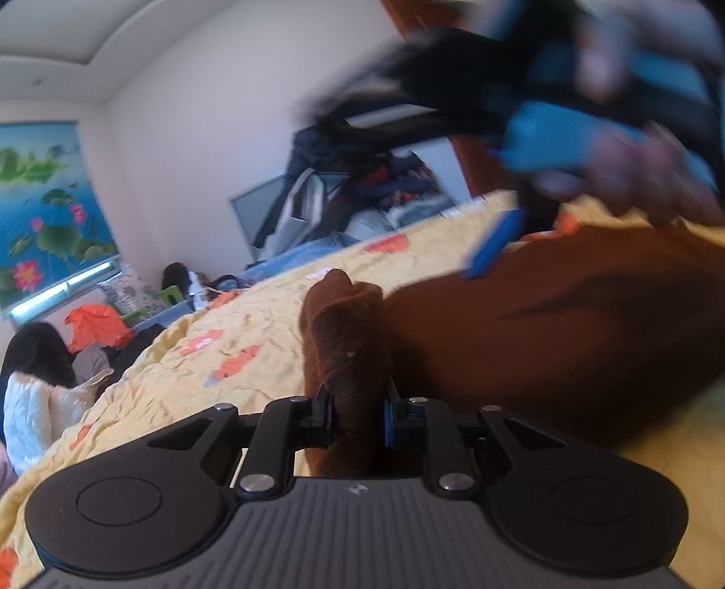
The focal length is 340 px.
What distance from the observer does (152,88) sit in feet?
7.229

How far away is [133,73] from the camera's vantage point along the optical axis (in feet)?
6.956

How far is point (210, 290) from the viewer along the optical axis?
2.965 ft

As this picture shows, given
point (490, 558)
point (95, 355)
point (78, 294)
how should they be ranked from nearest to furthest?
point (490, 558)
point (95, 355)
point (78, 294)

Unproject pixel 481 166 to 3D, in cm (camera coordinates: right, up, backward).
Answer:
(92.9, 101.7, -227.4)

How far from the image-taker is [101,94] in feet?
6.878

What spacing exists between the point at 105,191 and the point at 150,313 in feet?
3.978

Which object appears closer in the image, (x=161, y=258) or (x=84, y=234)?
(x=84, y=234)

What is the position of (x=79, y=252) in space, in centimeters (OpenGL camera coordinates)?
(-200.2, 36.2, -182.3)

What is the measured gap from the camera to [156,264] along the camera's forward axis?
2.633 metres

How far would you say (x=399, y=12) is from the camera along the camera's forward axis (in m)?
1.865

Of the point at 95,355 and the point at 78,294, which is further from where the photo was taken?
the point at 78,294

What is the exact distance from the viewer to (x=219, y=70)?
2153 millimetres

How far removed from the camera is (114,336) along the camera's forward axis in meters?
1.160

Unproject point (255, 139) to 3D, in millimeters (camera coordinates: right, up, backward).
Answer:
(-791, 1269, -2358)

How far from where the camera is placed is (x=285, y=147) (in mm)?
2365

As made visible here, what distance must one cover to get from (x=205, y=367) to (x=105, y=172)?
2.908 metres

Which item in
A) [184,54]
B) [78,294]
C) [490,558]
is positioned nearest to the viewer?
[490,558]

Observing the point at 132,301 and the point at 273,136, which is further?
the point at 273,136

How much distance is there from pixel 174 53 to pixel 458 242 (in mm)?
3193

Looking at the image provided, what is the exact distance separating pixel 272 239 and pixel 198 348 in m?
1.697

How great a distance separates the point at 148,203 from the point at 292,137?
4.825 feet

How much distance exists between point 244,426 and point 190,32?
11.225 feet
